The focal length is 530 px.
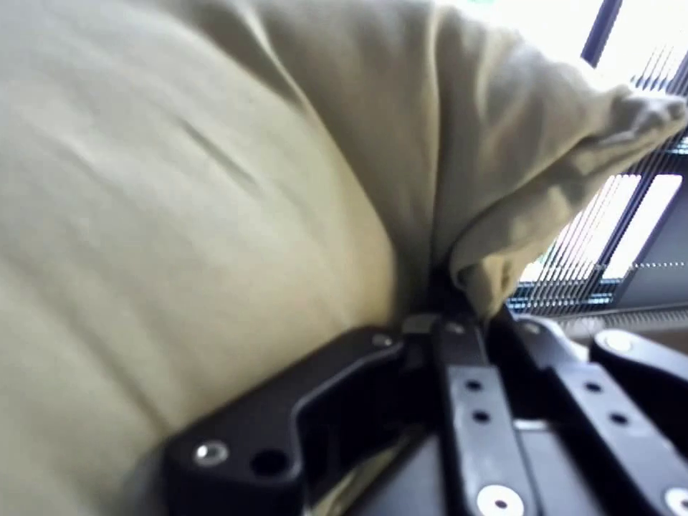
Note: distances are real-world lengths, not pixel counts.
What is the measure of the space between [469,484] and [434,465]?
14 mm

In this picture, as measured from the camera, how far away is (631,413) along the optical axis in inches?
3.50

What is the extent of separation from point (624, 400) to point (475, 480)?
0.04 meters

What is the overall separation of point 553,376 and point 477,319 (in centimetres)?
3.6

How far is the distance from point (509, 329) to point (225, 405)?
0.235ft

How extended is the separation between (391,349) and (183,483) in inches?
2.10

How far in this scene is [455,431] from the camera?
0.277 ft

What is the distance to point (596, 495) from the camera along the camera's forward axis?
8.0 cm

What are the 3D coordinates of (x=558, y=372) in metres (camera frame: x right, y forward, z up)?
(0.042, 0.101, -0.022)

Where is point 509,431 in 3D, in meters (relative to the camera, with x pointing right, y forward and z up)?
(0.027, 0.085, -0.028)

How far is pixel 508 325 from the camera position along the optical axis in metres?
0.13

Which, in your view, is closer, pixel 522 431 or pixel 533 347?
pixel 522 431

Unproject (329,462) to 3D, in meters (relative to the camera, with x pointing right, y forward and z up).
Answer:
(-0.003, 0.108, -0.042)

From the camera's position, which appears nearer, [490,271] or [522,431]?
[522,431]

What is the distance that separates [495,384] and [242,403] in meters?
0.05

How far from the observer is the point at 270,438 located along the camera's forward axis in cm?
9.0

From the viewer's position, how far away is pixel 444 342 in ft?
0.39

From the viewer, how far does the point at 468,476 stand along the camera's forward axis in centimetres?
7.2

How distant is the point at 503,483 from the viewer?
7.1 cm

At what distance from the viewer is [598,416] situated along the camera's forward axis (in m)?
0.09
